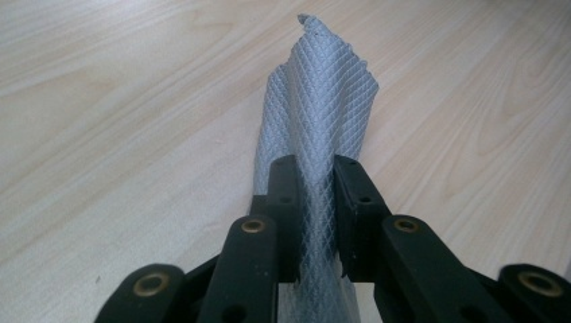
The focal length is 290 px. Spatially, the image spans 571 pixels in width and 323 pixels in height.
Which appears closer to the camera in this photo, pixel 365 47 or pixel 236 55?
pixel 236 55

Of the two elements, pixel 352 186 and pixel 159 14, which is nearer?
pixel 352 186

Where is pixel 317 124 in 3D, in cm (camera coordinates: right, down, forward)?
(1.0, -1.2, 9.5)

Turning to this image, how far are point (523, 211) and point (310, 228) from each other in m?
0.160

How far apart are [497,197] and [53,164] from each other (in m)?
0.242

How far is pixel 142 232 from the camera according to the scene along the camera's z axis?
0.134 metres

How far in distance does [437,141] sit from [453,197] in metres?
0.036

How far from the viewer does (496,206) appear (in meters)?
0.172

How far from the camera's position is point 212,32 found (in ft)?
0.607

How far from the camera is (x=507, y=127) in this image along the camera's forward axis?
0.646 ft

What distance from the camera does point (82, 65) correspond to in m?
0.161

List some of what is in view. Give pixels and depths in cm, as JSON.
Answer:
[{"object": "cloth", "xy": [317, 127], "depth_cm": 9.5}]

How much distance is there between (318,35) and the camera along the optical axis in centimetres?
10.0

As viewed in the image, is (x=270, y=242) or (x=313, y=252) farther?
(x=313, y=252)

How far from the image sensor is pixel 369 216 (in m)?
0.072

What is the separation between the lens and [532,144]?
195mm

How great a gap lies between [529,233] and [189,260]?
0.622 feet

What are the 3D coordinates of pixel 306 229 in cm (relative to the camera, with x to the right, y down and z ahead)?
(0.6, 2.0, 8.8)
